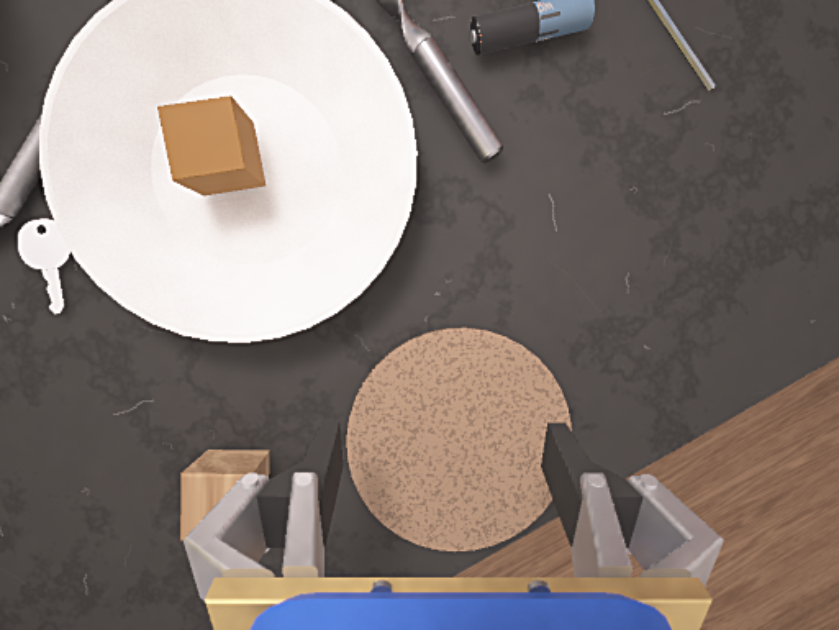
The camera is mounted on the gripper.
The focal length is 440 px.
Query: quick check: the cube located at (x=215, y=481) left or right of the tool tip
Result: left
Query: quick check: the cube located at (x=212, y=146) left or right of the tool tip
Result: left
Query: quick check: the driver bit located at (x=682, y=45) left or right of the tool tip
Result: right
Query: quick check: the battery located at (x=530, y=23) left or right of the tool tip
Result: right
